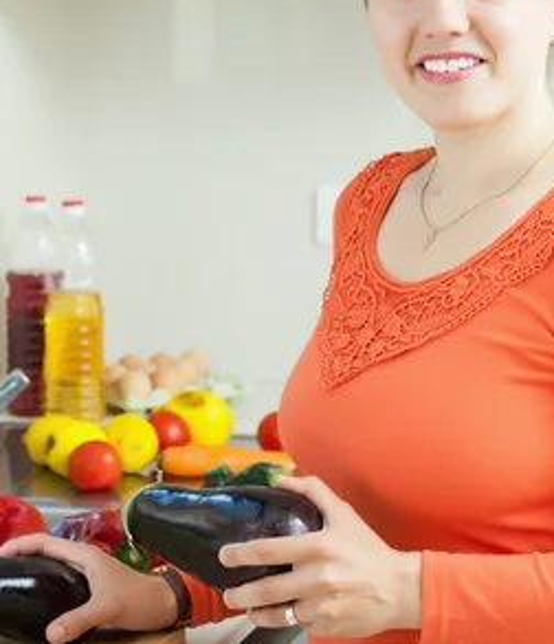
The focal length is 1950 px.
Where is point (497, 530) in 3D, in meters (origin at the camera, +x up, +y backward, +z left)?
(-0.15, -1.44, -0.16)

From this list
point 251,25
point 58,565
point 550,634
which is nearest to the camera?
point 550,634

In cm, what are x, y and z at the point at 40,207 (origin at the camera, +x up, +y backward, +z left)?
(16, -280, 34)

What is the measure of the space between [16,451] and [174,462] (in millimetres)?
314

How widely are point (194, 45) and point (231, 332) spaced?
1.48 ft

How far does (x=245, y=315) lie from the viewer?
3.04 meters

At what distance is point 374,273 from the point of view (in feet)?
5.19

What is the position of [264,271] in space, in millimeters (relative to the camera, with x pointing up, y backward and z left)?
(78, -3026, 19)

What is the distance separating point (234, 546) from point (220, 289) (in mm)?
1640

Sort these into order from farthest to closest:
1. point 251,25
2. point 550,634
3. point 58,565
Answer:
point 251,25 > point 58,565 > point 550,634

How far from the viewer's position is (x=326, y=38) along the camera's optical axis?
2964mm

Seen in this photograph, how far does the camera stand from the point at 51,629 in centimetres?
160

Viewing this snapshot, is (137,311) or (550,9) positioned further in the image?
(137,311)

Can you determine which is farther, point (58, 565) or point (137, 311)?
point (137, 311)

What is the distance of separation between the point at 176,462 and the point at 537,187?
1.00 meters

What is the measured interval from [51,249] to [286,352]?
1.43ft

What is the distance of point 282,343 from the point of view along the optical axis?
3.04 meters

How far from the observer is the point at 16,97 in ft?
9.30

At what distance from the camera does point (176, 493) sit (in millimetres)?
1519

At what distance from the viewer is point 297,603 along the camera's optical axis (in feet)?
4.67

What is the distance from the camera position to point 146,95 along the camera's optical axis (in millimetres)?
3015

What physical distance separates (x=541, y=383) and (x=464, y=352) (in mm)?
62

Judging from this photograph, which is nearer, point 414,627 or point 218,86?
point 414,627
